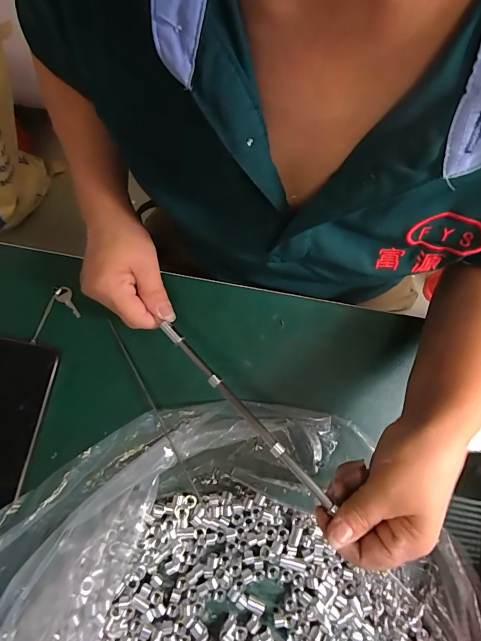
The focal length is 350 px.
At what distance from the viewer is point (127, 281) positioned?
314 millimetres

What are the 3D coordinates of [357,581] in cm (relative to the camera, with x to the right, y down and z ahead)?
(11.2, 25.1, 33.6)

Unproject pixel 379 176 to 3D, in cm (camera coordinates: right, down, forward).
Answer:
(7.2, -7.4, 18.0)

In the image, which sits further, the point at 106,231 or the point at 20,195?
the point at 20,195

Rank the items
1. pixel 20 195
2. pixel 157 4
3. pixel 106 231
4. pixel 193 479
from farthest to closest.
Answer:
pixel 20 195 > pixel 193 479 > pixel 106 231 > pixel 157 4

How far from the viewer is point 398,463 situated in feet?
0.82

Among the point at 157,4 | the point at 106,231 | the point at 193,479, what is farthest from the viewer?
the point at 193,479

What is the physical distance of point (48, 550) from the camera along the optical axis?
1.029ft

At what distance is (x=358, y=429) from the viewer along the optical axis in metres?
0.36

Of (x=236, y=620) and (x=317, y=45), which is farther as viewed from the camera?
(x=236, y=620)

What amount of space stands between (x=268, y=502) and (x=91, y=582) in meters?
0.18

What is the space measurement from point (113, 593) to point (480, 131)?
0.43 m

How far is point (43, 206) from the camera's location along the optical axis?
1147 millimetres

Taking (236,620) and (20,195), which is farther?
(20,195)

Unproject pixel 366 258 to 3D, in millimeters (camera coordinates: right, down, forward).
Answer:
(91, -45, 252)

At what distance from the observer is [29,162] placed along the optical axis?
43.07 inches

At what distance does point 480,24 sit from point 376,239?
0.396 ft

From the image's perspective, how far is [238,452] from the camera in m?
0.35

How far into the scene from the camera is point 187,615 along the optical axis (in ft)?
1.07

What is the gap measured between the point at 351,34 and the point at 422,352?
26.2 centimetres

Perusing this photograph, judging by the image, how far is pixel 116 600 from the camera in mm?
322

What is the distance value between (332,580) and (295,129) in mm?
389

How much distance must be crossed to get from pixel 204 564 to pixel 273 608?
7.9 centimetres
